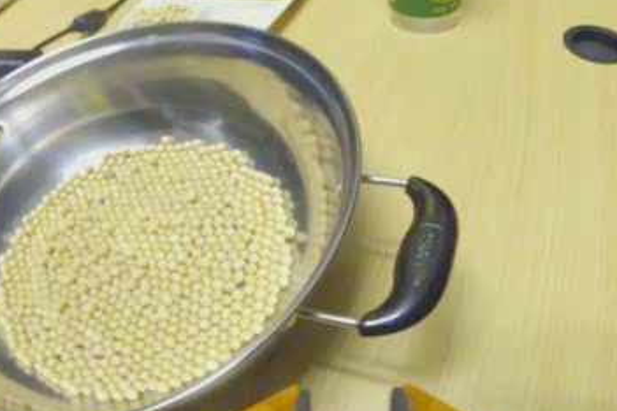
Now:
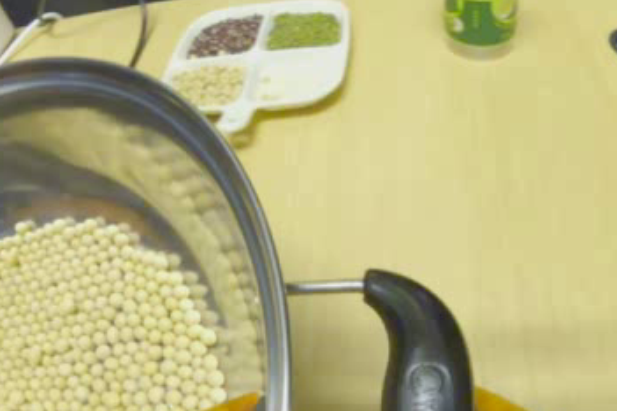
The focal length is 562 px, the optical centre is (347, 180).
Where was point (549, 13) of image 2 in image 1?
[511, 1]
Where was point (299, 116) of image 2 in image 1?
hidden
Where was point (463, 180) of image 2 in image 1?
hidden
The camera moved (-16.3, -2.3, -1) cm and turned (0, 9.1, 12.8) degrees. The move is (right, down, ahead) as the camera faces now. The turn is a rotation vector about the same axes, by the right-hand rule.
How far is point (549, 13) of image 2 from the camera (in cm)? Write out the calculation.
Same point in image 1: (511, 1)
Lens distortion: too large to triangulate
Depth by eye ≈ 49.7 cm
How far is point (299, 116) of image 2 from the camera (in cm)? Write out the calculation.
Same point in image 1: hidden, so can't triangulate
Depth by eye ≈ 43.5 cm
